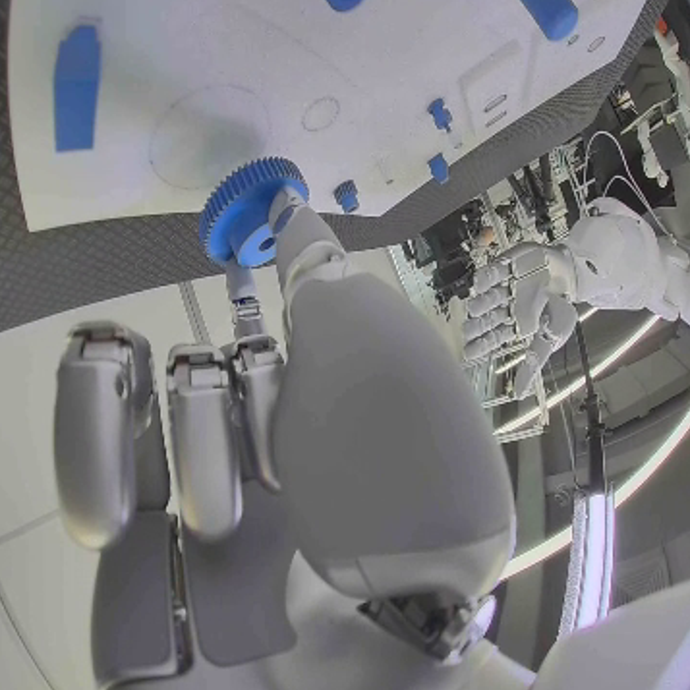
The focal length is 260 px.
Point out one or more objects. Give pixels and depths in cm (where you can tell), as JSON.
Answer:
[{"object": "gear", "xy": [254, 211]}, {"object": "faint circular seat", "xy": [213, 140], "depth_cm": 10.1}]

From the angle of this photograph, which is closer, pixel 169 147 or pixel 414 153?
pixel 169 147

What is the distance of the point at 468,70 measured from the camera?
0.131m

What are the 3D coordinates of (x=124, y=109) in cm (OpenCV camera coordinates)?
(-8.0, -6.9, 5.8)

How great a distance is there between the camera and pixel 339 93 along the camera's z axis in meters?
0.114

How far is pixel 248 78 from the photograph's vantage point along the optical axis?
0.263 feet

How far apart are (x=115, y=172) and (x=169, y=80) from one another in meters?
0.049

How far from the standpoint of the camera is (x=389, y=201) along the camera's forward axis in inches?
12.82

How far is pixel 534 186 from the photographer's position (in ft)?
2.162

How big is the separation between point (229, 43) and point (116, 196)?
0.281ft

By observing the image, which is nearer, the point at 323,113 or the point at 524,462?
the point at 323,113

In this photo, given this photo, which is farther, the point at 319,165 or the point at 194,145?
the point at 319,165

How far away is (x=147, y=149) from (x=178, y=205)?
0.170ft

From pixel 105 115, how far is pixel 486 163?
48.4 cm

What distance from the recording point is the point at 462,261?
1.789 meters

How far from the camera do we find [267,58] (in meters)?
0.076

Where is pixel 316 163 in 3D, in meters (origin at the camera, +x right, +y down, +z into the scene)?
(-0.019, -0.104, 0.169)

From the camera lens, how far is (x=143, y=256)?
0.513 feet
